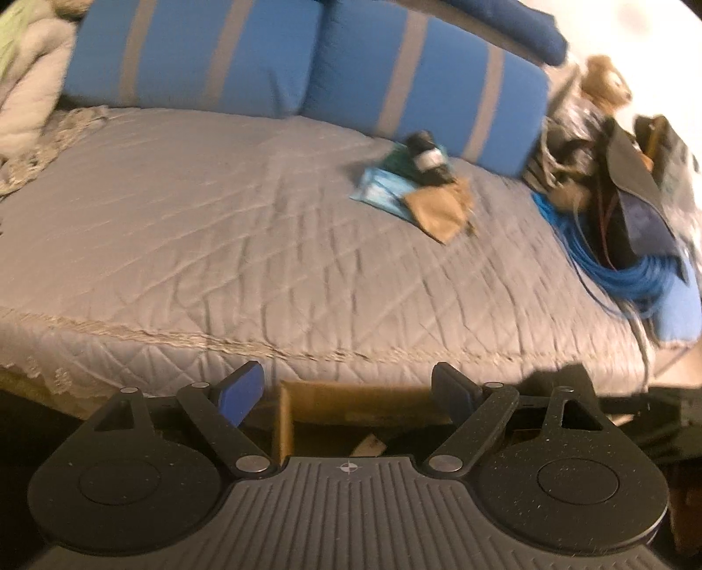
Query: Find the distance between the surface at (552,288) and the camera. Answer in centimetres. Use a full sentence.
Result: The range from the camera to the surface at (552,288) is 45.3 cm.
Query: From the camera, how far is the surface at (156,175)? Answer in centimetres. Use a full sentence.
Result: Relative to the camera, the surface at (156,175) sits at a depth of 38.6 cm.
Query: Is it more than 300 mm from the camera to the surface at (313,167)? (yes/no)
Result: yes
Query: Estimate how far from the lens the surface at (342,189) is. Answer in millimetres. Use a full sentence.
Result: From the viewpoint of this photo, the surface at (342,189) is 476 mm away.
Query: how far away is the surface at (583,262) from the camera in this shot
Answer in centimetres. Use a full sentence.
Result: Seen from the camera, the surface at (583,262) lies at a depth of 54.7 cm.
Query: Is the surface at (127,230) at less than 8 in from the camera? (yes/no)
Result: no
